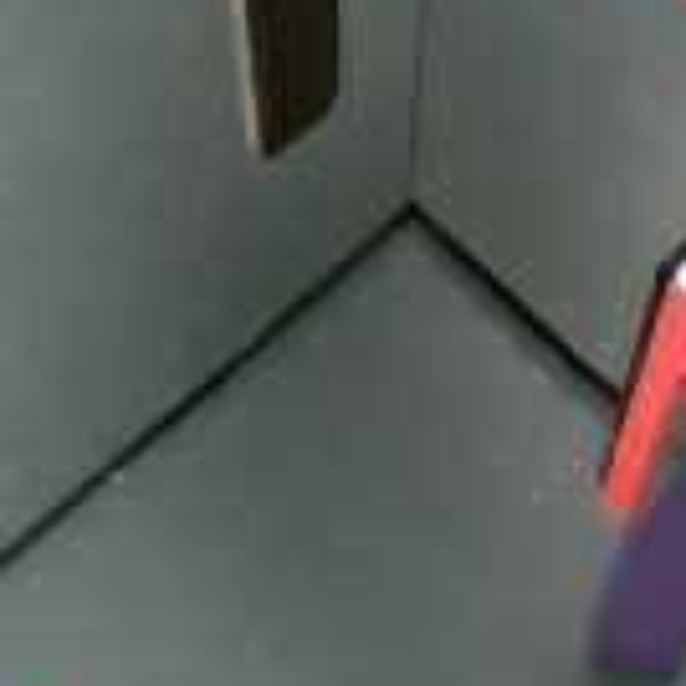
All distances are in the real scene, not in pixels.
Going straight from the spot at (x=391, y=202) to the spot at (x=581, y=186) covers 0.100 meters.
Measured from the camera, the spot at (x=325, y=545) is 0.327 meters away.
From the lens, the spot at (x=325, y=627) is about 0.308 meters away.
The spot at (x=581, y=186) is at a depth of 0.361 meters.
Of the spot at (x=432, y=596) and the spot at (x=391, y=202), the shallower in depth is the spot at (x=432, y=596).
